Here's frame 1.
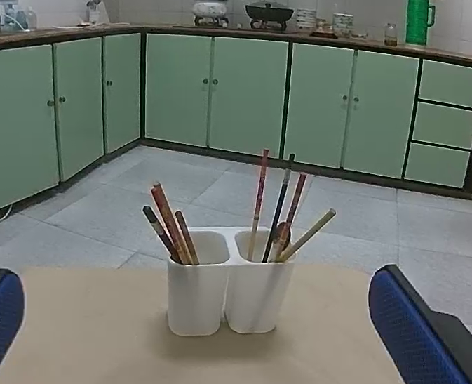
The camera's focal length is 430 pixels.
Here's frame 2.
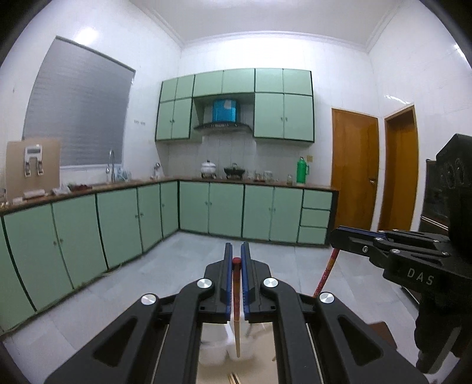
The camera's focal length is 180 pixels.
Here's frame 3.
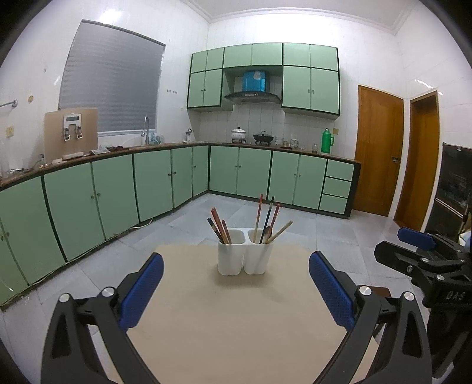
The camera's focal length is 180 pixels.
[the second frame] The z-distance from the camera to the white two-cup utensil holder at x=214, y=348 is 0.27 m.
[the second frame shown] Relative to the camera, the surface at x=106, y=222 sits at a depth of 1.25 m.
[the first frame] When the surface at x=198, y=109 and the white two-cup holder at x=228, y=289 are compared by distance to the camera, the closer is the white two-cup holder at x=228, y=289.
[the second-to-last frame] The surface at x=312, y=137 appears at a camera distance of 2.01 m.
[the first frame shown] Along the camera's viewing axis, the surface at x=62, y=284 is 0.58 m out.
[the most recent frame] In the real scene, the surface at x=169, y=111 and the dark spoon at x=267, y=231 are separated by 2.52 m, point to point.
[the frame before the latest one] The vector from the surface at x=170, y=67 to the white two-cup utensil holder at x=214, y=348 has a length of 3.61 m.
